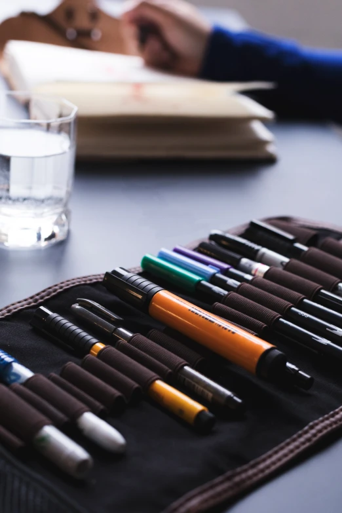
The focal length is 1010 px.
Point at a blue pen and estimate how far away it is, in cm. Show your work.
Location: (200, 269)
Edges: (159, 251), (238, 286)
Size in pixels = √((238 - 159)² + (286 - 251)²) = 86 px
Real size ≈ 5.2 cm
Depth = focal length × real size / size in pixels = 1010 × 5.2 / 86 = 61.1 cm
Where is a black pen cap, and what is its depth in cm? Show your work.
Location: (62, 330)
Edges: (33, 314), (92, 346)
Size in pixels = √((92 - 33)² + (346 - 314)²) = 67 px
Real size ≈ 3.5 cm
Depth = focal length × real size / size in pixels = 1010 × 3.5 / 67 = 52.8 cm
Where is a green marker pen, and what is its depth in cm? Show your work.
Location: (183, 279)
Edges: (142, 259), (223, 298)
Size in pixels = √((223 - 142)² + (298 - 259)²) = 90 px
Real size ≈ 5.3 cm
Depth = focal length × real size / size in pixels = 1010 × 5.3 / 90 = 59.5 cm
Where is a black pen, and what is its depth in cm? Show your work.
Location: (145, 343)
Edges: (75, 304), (242, 410)
Size in pixels = √((242 - 75)² + (410 - 304)²) = 198 px
Real size ≈ 10.3 cm
Depth = focal length × real size / size in pixels = 1010 × 10.3 / 198 = 52.5 cm
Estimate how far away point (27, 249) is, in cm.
64.7
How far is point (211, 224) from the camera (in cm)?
72.8
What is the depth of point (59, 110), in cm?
67.5
